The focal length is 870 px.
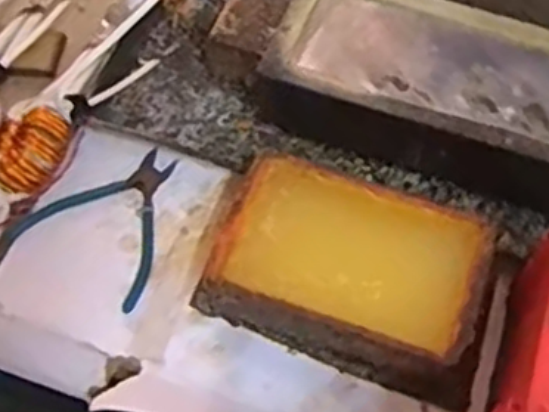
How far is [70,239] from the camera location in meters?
0.743

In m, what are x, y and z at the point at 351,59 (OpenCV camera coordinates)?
(0.067, -0.126, 0.749)

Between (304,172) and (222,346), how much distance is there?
15.6 centimetres

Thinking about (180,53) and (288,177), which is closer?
(288,177)

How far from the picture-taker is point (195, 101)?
0.825m

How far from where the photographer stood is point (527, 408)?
0.548 metres

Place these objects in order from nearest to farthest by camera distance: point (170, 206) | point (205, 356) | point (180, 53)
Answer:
point (205, 356) → point (170, 206) → point (180, 53)

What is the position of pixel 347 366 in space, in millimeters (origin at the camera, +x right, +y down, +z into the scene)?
(58, 127, 681)

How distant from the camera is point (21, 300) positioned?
721 mm

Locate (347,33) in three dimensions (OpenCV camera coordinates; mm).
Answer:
(64, -152, 763)

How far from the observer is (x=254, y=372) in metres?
0.688

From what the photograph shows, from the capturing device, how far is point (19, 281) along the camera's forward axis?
727 mm

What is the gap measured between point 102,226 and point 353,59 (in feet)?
0.847

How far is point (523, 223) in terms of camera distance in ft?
2.486

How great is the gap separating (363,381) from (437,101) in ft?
0.791

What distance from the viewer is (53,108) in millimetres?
771

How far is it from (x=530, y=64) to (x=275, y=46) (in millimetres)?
221

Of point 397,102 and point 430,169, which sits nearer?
point 397,102

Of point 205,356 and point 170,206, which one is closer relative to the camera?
point 205,356

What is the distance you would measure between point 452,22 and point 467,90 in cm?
7.8

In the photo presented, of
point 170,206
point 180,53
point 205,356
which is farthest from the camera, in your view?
point 180,53

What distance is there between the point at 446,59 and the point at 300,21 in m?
0.133

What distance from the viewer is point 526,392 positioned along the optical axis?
55.7 cm
